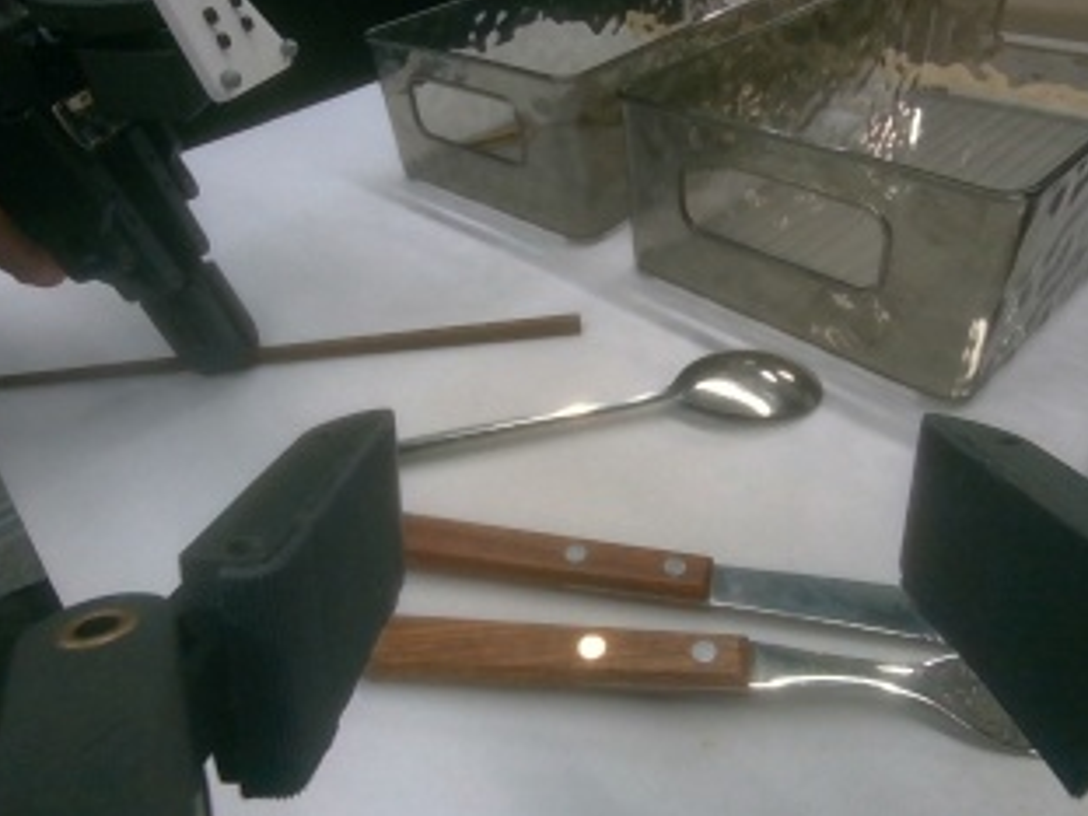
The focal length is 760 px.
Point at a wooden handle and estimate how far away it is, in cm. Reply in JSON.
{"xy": [432, 649], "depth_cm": 19.0}
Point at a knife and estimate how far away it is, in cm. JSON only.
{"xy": [456, 548], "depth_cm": 21.5}
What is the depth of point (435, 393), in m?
0.285
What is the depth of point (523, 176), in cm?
35.7
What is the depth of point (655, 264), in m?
0.321
